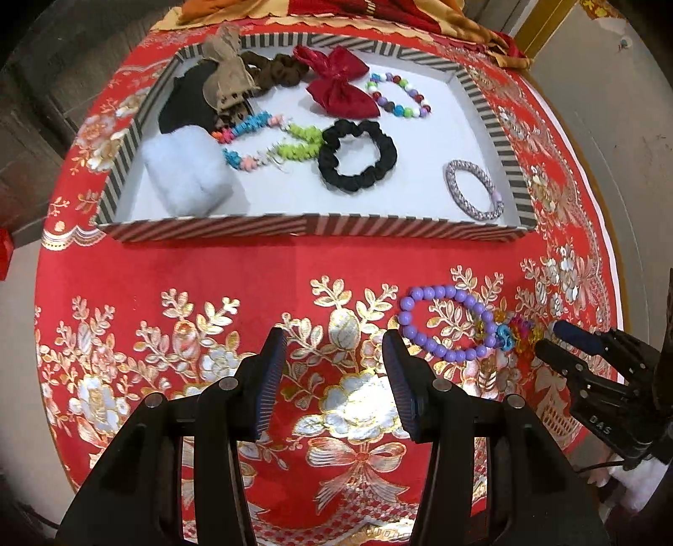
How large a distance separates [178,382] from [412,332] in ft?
0.52

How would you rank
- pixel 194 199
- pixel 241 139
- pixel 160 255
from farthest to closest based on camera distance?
pixel 241 139
pixel 160 255
pixel 194 199

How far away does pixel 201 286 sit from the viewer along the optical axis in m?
0.15

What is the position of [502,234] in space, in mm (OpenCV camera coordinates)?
(133, -31, 170)

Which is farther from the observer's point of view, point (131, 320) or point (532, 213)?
point (532, 213)

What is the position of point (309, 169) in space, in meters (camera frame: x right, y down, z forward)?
(-0.017, -0.078, 0.181)

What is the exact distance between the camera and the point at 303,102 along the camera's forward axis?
19.7 centimetres

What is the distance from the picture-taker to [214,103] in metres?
0.15

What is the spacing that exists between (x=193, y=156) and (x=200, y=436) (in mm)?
145

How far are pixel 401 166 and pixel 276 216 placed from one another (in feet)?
0.39

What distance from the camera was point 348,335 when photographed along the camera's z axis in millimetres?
161

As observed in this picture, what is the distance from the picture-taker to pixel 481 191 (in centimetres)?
20.1

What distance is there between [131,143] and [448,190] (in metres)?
0.27

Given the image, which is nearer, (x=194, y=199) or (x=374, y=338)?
(x=194, y=199)

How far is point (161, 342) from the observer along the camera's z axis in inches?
5.60

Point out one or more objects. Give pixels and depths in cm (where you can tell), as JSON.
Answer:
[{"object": "grey woven bangle", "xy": [474, 190]}, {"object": "purple bead bracelet", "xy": [445, 323]}, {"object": "striped tray", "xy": [311, 227], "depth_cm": 15.1}, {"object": "multicolour bead bracelet", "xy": [399, 97]}, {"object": "red bow", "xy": [341, 90], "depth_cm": 18.9}, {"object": "black scrunchie", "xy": [356, 156], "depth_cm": 19.0}]

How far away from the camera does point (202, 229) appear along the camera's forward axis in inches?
5.62

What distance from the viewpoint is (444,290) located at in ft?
0.55
